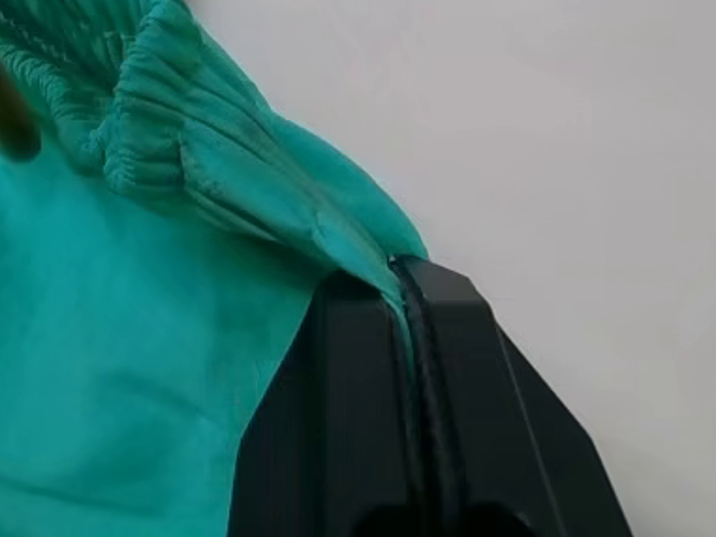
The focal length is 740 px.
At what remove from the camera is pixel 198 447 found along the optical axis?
104 mm

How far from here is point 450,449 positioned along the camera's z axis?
0.065 m

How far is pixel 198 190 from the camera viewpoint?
0.087m

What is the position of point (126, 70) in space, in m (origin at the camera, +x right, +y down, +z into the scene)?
(-0.028, -0.024, 0.087)

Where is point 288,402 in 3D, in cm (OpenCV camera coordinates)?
(-0.6, 1.2, 6.9)

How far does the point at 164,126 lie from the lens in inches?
3.47

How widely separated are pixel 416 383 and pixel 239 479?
0.019m

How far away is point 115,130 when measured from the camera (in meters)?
0.090

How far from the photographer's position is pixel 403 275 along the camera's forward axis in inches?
3.31

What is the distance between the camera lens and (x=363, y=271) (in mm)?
84

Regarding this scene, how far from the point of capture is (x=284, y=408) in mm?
69

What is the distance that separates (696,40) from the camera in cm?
25.1

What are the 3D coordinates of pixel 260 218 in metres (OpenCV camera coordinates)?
(-0.011, -0.006, 0.085)
